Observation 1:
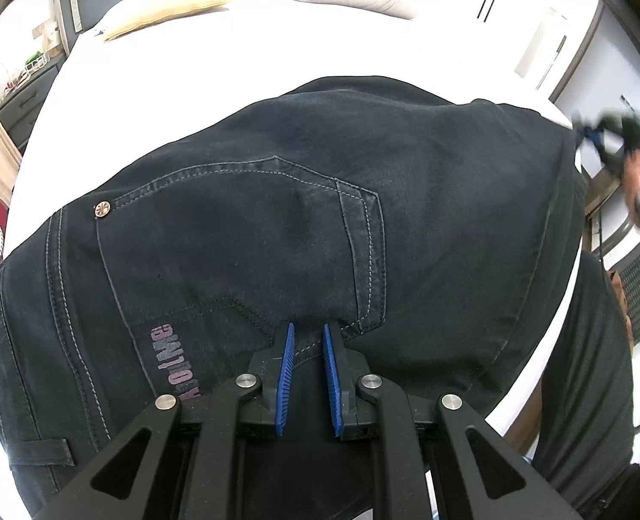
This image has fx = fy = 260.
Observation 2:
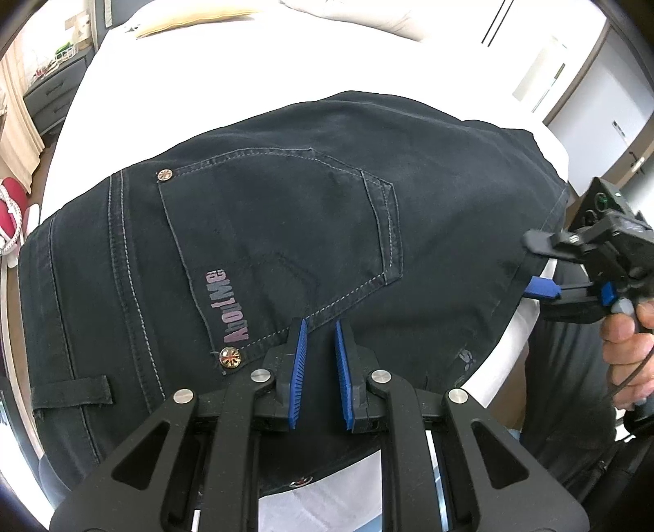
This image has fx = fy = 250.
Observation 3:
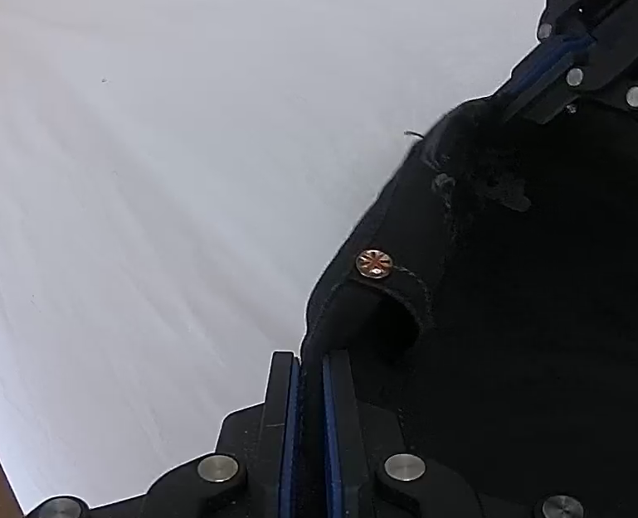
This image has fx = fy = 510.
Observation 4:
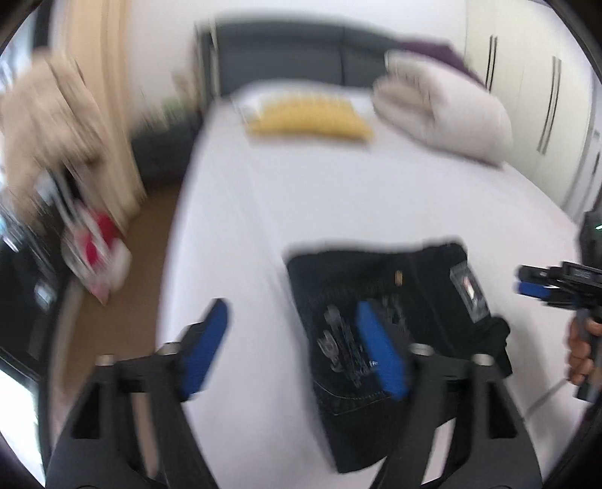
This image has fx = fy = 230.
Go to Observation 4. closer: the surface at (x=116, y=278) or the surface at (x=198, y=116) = surface at (x=116, y=278)
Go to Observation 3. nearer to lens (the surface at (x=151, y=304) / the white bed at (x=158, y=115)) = surface at (x=151, y=304)
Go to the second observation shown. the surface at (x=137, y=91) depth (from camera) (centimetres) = 29
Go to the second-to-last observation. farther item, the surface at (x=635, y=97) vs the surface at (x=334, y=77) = surface at (x=334, y=77)
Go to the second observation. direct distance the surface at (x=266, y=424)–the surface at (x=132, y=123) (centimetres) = 40
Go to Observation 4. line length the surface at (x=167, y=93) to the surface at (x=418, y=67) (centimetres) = 164
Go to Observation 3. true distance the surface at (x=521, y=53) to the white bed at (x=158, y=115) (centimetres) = 28
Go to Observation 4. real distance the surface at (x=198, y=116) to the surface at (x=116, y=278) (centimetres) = 115
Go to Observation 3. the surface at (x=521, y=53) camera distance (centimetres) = 34
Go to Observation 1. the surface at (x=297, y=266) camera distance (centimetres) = 13
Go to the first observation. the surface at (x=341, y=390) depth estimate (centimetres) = 7
